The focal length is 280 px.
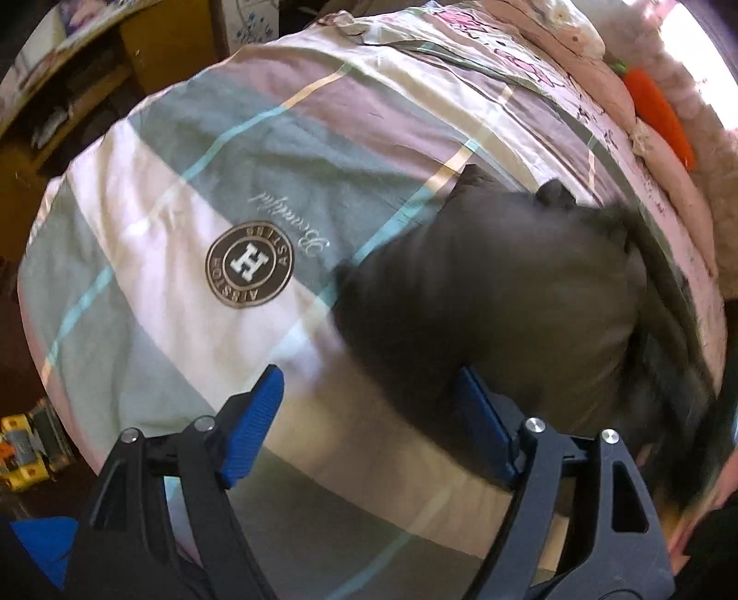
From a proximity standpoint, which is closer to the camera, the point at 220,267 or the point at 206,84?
the point at 220,267

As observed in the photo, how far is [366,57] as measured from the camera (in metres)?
0.32

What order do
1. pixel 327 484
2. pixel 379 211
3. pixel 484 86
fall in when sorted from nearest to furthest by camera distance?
pixel 327 484
pixel 379 211
pixel 484 86

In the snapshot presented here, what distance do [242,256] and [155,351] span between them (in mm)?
117

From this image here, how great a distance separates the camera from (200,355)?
0.662ft

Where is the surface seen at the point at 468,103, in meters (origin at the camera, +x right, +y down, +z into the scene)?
(0.144, -0.277, 0.325)

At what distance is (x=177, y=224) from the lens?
0.22m

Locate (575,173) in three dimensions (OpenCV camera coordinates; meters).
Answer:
(0.336, -0.196, 0.340)

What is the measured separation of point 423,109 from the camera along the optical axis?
303mm

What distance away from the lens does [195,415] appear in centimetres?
18.7

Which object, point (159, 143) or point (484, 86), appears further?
point (484, 86)

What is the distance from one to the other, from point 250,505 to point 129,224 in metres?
0.30

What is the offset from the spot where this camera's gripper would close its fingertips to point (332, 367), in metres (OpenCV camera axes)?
(-0.029, 0.024, 0.093)

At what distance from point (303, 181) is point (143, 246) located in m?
0.17

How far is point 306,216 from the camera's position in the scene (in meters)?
0.25

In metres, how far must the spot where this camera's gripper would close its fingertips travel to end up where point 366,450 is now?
0.13

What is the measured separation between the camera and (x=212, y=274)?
220 mm

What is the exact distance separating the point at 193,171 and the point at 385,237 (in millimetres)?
216

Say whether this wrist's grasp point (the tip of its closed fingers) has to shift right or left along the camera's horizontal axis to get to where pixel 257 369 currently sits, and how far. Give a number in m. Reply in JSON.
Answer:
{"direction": "left", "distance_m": 0.090}

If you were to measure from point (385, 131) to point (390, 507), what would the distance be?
0.39 metres

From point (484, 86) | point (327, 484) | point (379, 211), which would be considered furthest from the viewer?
point (484, 86)

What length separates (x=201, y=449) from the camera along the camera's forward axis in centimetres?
6.1

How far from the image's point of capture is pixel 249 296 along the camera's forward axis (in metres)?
0.22

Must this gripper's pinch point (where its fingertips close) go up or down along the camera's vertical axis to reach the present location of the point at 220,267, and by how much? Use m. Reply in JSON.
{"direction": "up", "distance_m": 0.058}

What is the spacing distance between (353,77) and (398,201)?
0.21m

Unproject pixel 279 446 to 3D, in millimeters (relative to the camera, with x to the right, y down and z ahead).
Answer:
(-74, 124, 201)

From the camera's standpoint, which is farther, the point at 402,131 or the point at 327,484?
the point at 402,131
